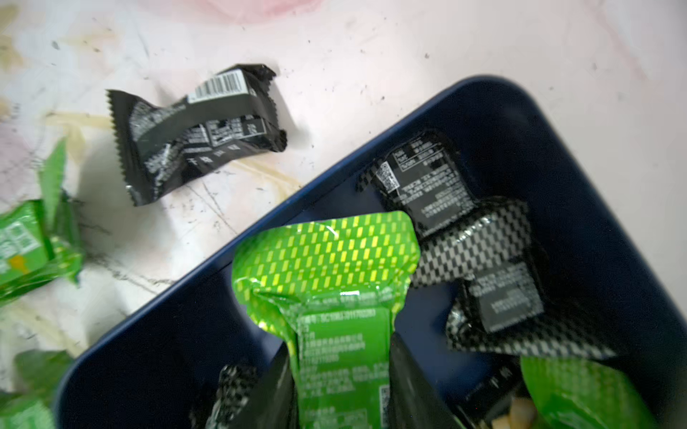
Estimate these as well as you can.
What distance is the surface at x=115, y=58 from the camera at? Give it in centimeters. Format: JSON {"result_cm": 13.8}
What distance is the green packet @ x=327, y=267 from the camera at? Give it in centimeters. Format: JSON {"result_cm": 8.3}
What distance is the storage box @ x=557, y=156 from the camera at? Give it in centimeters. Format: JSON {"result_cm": 8.4}
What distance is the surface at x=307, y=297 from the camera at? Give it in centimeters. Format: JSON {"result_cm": 8.0}
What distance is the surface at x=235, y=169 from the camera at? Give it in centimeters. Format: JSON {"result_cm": 13.7}
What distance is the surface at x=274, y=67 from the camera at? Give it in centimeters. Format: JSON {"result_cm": 14.1}
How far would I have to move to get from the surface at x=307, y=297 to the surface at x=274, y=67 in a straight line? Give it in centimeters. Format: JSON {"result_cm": 12.4}
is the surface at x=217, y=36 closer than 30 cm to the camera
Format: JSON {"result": true}
